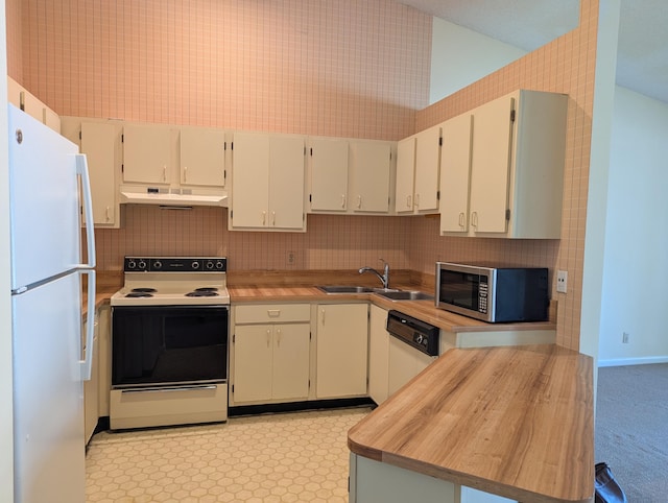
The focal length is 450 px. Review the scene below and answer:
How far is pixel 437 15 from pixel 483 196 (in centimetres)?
230

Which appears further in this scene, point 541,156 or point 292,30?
point 292,30

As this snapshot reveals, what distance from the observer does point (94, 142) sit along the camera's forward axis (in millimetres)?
3230

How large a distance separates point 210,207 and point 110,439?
1.84m

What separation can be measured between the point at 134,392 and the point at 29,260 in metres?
2.10

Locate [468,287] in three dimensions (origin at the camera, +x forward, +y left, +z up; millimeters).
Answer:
(2615, -785, -211)

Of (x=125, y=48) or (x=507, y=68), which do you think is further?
(x=125, y=48)

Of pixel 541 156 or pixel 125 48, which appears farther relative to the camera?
pixel 125 48

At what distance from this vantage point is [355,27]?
3.92 m

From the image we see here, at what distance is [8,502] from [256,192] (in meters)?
2.67

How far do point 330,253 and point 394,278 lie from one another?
0.65 meters

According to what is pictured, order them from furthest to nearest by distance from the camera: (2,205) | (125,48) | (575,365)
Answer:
(125,48) > (575,365) > (2,205)

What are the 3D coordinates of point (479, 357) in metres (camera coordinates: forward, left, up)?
(2.10, -0.69, -0.50)

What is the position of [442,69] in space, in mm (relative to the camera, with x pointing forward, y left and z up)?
(4137, -1001, 1687)

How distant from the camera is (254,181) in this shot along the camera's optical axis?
3.51 m

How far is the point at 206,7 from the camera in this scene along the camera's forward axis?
11.8 ft

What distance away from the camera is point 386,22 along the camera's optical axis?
3.98 meters

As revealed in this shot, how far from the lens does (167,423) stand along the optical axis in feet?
10.2

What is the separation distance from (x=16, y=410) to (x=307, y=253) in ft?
9.55

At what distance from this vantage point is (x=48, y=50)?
339 centimetres

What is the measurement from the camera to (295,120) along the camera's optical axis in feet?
12.7

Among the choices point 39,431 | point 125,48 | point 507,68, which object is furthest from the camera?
point 125,48

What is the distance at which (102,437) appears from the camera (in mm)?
2994
